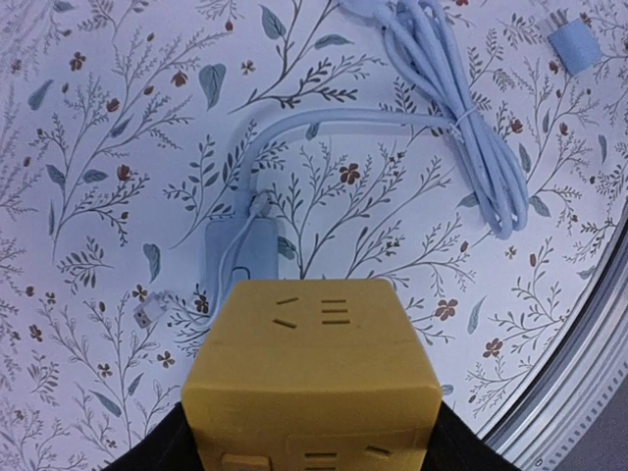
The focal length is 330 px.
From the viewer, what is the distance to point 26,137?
20.5 centimetres

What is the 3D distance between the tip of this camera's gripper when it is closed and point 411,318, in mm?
158

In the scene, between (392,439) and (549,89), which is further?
(549,89)

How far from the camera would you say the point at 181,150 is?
214 millimetres

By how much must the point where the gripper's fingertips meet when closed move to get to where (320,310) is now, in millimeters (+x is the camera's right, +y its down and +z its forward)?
(2, -30, 0)

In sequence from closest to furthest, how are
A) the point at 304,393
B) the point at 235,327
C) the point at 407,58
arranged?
the point at 304,393 → the point at 235,327 → the point at 407,58

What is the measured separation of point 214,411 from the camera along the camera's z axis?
6.4cm

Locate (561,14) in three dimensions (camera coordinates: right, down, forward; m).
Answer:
(0.243, -0.209, 0.213)

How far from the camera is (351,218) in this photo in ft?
0.732

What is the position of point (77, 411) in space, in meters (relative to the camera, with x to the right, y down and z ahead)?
(-0.219, 0.170, 0.229)

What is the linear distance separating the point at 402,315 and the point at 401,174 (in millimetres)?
151

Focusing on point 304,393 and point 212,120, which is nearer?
point 304,393

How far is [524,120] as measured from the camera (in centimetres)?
22.2

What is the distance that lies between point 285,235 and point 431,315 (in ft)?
0.402

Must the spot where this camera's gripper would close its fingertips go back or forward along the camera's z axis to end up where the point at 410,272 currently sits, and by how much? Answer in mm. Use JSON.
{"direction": "forward", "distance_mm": 136}

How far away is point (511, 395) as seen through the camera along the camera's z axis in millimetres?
245

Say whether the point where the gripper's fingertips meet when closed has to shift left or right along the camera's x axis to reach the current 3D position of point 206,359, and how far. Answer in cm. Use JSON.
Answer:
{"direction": "left", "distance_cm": 2.5}

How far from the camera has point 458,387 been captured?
0.240 m

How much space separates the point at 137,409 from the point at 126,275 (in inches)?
4.72

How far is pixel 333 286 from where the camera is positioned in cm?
10.9

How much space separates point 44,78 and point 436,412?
0.334 meters

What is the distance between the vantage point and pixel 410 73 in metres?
0.204

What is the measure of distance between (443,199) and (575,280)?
0.162 metres

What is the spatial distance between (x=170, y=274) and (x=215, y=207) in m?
0.058

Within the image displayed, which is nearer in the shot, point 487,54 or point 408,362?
point 408,362

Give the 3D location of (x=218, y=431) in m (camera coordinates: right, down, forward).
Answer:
(-0.021, 0.046, 0.066)

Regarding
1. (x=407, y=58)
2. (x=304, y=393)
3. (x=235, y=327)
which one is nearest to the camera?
(x=304, y=393)
